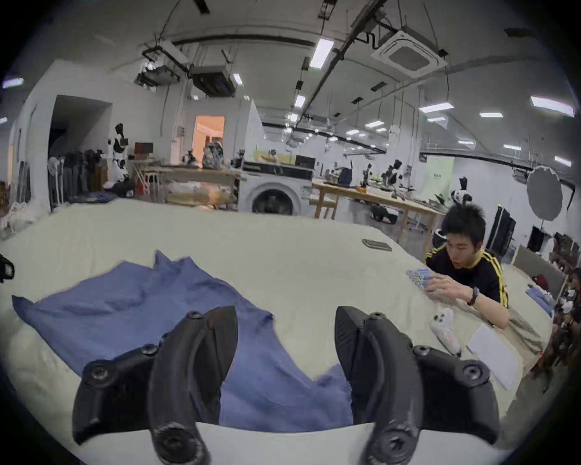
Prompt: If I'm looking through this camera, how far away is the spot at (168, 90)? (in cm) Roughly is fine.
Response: 378 cm or so.

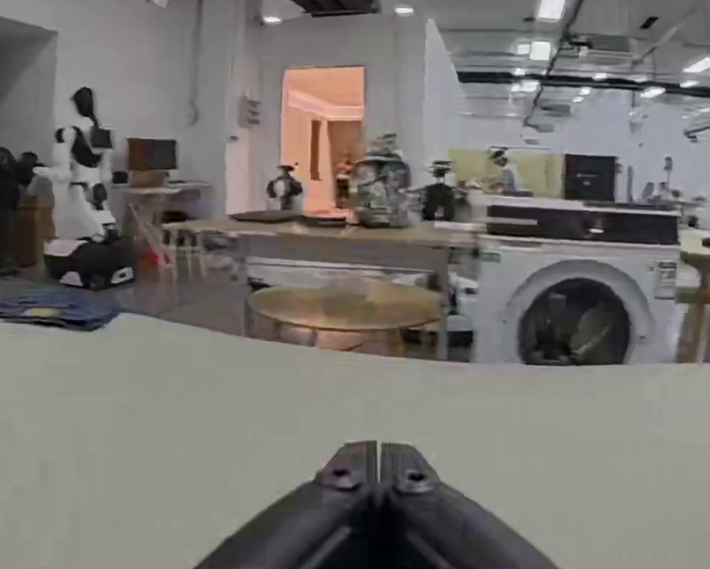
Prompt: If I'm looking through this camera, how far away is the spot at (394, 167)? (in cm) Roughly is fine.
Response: 167 cm or so.

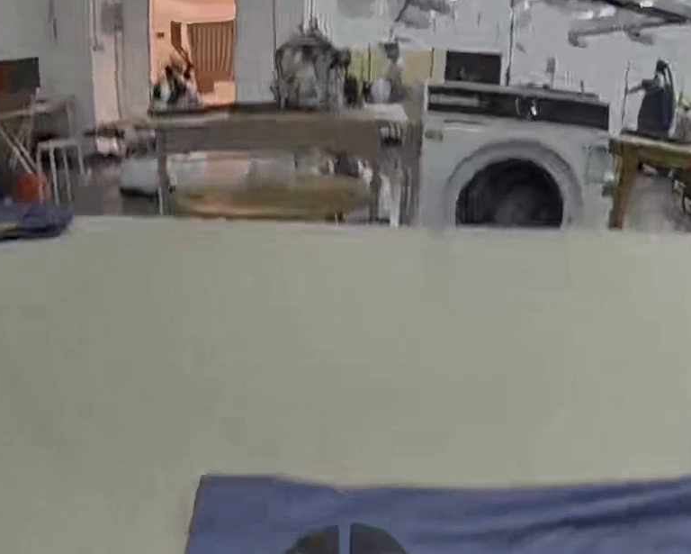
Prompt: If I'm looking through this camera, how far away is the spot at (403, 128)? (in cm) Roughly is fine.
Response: 161 cm or so.

